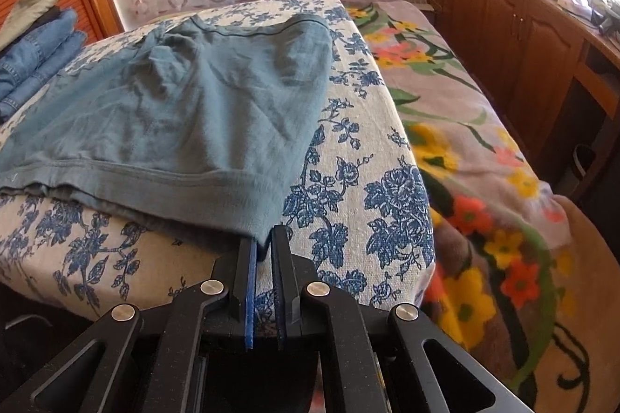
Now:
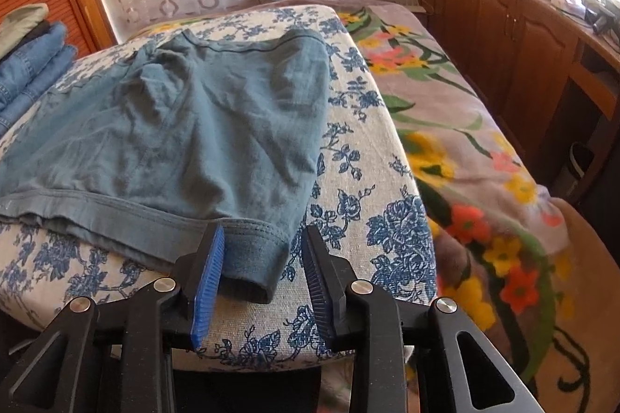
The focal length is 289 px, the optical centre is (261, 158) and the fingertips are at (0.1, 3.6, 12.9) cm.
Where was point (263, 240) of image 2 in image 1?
[260, 194]
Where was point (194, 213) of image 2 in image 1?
[191, 169]
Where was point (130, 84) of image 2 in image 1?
[139, 64]
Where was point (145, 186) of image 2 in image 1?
[149, 153]
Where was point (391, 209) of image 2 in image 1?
[388, 176]
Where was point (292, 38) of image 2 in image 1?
[297, 22]
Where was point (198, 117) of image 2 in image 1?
[203, 91]
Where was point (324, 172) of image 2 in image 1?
[324, 142]
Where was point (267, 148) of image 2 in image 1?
[267, 112]
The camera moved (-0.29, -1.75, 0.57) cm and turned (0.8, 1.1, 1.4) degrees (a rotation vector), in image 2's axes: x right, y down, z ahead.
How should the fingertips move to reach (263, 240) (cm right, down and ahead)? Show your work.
In image 1: (260, 194)
Lens distortion: small
Corrected for the turn = (260, 194) rotated by (-0.8, -1.1, -1.4) degrees = (255, 198)
Parallax in y = 198 − 240 = -42 px
Pixels from centre = 198 − 158 = 40 px
Depth = (focal length × move down − pixels from centre × move ahead) / parallax = (289 × (-1.75) − 40 × 0.57) / (-42) = (-505.75 − 22.8) / (-42) = -528.55 / (-42) = 12.6 cm
Right of the camera = (x − centre x) × depth / focal length = (263 − 261) × 12.6 / 289 = 0.1 cm
Down from the camera = (y − centre y) × depth / focal length = (240 − 158) × 12.6 / 289 = 3.6 cm
Offset = (right, down, depth) − fingertips = (0.1, 3.6, 12.6) − (0.1, 3.6, 12.9) = (0.0, 0.0, -0.3) cm
Between the fingers? yes
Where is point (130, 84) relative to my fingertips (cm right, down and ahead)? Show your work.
In image 1: (139, 64)
Lens distortion: too large to triangulate
Estimated depth ≈ 29.9 cm
Right of the camera ≈ -15.0 cm
Down from the camera ≈ -8.5 cm
Offset = (right, down, depth) − fingertips = (-15.0, -8.5, 29.9) − (0.1, 3.6, 12.9) = (-15.1, -12.1, 17.0) cm
Between the fingers? no
